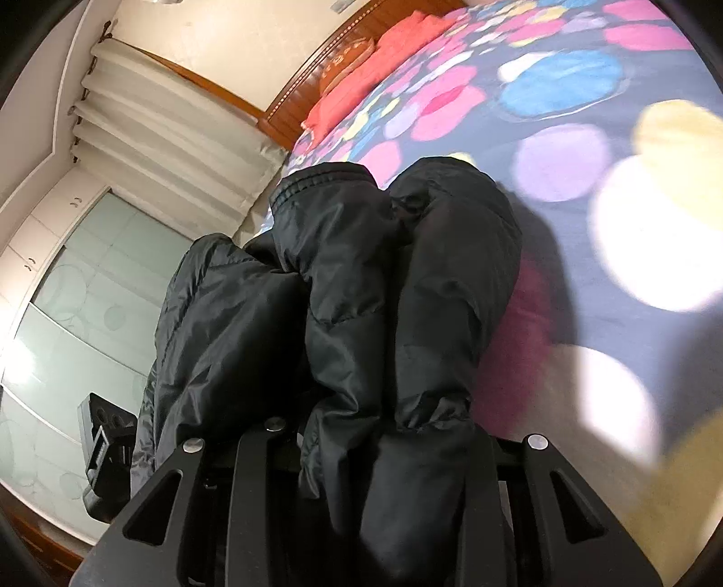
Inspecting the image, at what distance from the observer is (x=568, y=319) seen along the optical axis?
102mm

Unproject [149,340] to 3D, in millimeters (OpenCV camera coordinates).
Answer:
(-1669, 286, 1655)

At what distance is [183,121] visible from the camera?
50.24 inches

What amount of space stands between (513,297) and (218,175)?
2.15 meters

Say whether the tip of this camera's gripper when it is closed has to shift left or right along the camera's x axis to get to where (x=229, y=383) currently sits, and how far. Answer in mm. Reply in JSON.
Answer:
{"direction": "left", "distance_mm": 45}

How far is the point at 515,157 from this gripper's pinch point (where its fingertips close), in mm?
184

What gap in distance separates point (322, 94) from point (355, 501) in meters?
1.43

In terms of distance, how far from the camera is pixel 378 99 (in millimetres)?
640

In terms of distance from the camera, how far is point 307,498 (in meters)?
0.06

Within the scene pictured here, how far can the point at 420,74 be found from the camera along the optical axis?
0.47 metres

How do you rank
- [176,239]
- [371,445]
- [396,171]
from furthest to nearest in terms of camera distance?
[176,239] → [396,171] → [371,445]

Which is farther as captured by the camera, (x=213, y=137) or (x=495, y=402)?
(x=213, y=137)

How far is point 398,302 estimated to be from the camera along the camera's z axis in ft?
0.28

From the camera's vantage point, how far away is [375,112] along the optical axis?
0.57 m

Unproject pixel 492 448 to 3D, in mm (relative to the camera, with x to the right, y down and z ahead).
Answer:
(39, 44, 70)

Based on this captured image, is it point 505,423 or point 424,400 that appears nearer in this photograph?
point 424,400

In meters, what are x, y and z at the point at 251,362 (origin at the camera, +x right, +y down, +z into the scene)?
(-0.037, 0.019, 0.084)

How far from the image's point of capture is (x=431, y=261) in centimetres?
8.8

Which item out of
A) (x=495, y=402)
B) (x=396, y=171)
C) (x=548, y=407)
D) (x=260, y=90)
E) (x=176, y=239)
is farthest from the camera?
(x=176, y=239)

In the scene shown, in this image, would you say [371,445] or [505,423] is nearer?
[371,445]

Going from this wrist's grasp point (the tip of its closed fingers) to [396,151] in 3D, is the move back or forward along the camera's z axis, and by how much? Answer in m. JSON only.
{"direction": "forward", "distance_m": 0.202}

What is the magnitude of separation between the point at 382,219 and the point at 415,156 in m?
0.23

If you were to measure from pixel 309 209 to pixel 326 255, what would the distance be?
0.071ft

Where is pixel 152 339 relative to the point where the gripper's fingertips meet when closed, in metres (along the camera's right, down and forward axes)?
(-1.658, 0.247, 1.543)

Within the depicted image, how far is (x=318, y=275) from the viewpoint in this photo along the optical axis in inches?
3.45

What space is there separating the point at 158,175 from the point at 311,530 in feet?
8.17
